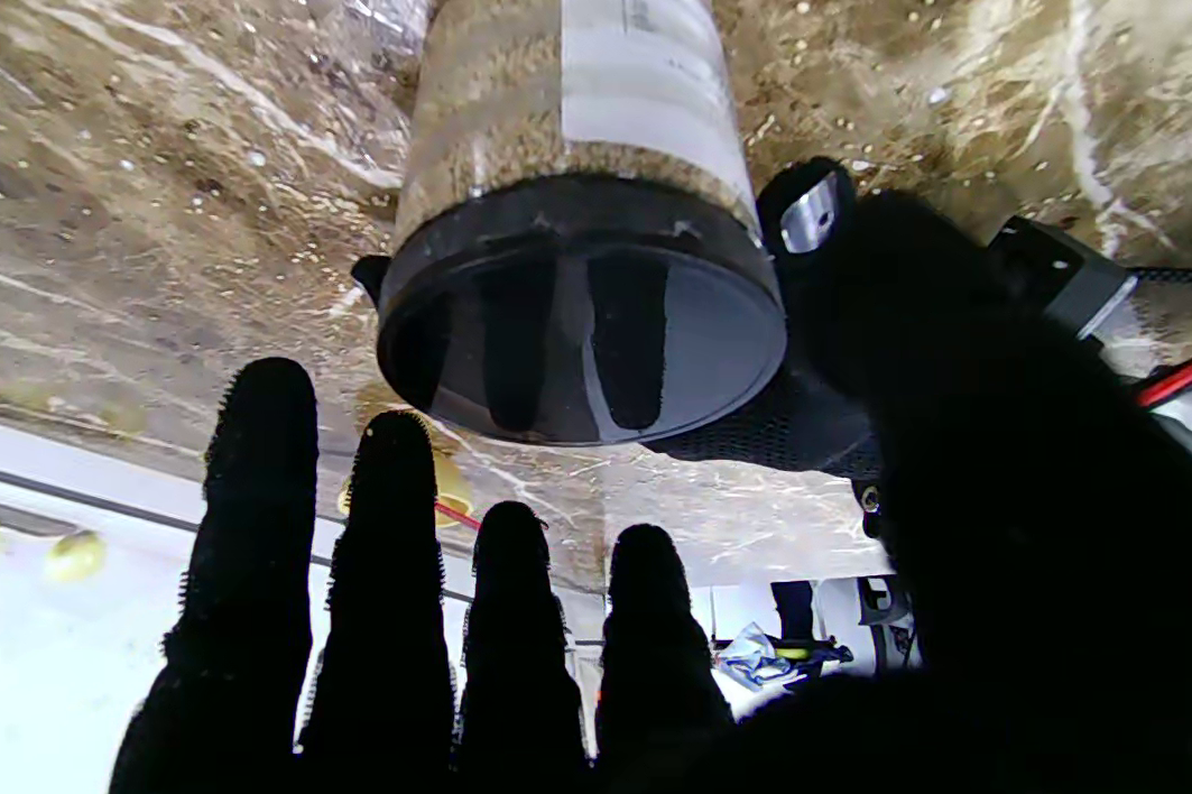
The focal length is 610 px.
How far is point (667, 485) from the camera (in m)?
0.487
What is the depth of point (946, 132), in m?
0.182
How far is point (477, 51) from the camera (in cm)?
10.9
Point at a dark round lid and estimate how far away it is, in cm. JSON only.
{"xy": [581, 310], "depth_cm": 9.1}
